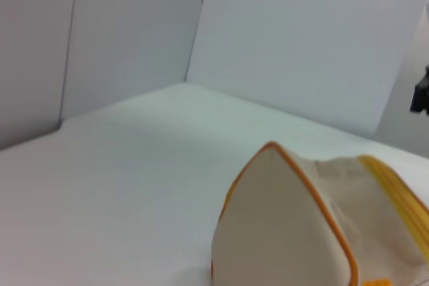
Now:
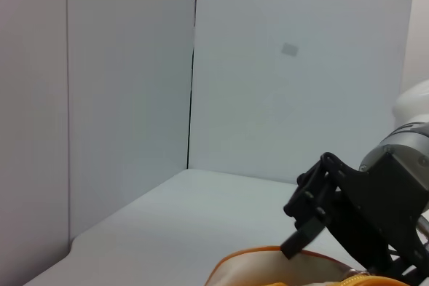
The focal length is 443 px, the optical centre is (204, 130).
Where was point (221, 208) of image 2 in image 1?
[211, 122]
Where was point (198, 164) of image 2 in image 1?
[196, 80]
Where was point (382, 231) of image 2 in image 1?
moved
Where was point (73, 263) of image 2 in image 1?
[60, 140]
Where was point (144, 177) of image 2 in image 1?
[141, 79]
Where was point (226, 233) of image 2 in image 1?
[212, 144]
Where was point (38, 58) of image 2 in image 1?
out of view
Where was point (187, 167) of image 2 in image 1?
[184, 81]
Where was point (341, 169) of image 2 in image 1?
moved
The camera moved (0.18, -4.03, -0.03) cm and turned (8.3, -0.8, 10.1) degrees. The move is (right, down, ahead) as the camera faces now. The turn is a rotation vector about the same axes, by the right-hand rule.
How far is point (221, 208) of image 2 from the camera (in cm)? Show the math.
Match in image 1: (211, 122)
Lens distortion: small
Without the rotation = (211, 122) rotated by (-8.3, 0.8, -10.1) degrees = (221, 184)
Parallax in y = 184 − 208 = -24 px
Pixels from centre = 184 − 130 = 54 px
Depth = (focal length × move down − pixels from centre × move ahead) / parallax = (443 × (-4.03) − 54 × (-0.03)) / (-24) = (-1785.29 − (-1.62)) / (-24) = -1783.67 / (-24) = 74.3 cm
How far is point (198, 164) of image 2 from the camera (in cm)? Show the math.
Match in image 1: (196, 80)
Lens distortion: small
Without the rotation = (196, 80) rotated by (-8.3, 0.8, -10.1) degrees = (199, 146)
Parallax in y = 146 − 164 = -18 px
Pixels from centre = 146 − 130 = 16 px
Depth = (focal length × move down − pixels from centre × move ahead) / parallax = (443 × (-4.03) − 16 × (-0.03)) / (-18) = (-1785.29 − (-0.48)) / (-18) = -1784.81 / (-18) = 99.2 cm
